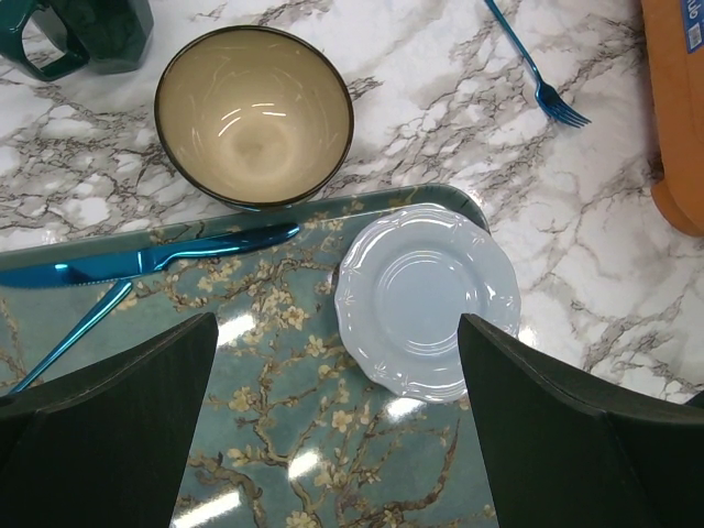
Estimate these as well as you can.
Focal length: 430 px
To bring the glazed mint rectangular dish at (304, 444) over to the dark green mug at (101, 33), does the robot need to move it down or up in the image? Up
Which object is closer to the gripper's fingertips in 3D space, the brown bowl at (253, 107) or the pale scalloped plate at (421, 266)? The pale scalloped plate
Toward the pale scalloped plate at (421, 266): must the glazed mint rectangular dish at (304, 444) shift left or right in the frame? Right
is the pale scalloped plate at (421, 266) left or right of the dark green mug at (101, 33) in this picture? Right
